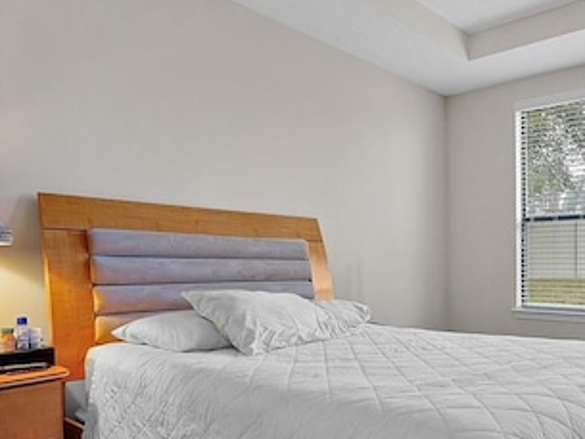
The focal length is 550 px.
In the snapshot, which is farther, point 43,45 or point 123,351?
point 43,45

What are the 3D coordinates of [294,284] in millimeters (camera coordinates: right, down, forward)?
(31, 409, 3410)

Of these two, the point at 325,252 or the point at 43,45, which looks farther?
the point at 325,252

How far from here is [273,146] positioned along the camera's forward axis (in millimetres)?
3784

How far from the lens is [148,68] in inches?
129

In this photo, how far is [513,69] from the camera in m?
4.39

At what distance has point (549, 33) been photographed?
3740 millimetres

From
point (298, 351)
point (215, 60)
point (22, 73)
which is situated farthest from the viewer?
point (215, 60)

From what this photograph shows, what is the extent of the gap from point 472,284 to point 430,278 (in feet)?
1.32

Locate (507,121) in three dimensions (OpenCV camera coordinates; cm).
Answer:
(189, -86, 467)

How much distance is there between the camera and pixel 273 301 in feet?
8.74

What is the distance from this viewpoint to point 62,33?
9.92 feet

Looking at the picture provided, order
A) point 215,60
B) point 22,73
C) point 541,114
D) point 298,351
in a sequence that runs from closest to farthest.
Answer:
point 298,351 → point 22,73 → point 215,60 → point 541,114

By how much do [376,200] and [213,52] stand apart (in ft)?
5.41

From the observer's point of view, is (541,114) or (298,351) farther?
(541,114)

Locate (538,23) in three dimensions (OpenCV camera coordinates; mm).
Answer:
(1749, -1383, 3815)

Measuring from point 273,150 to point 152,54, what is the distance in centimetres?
89

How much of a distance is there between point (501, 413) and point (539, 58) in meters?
3.62

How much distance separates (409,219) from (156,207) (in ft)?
7.63

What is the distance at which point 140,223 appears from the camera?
10.1 feet

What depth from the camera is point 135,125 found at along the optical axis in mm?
3203

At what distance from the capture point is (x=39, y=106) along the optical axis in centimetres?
291

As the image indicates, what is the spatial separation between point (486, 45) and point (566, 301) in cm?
215
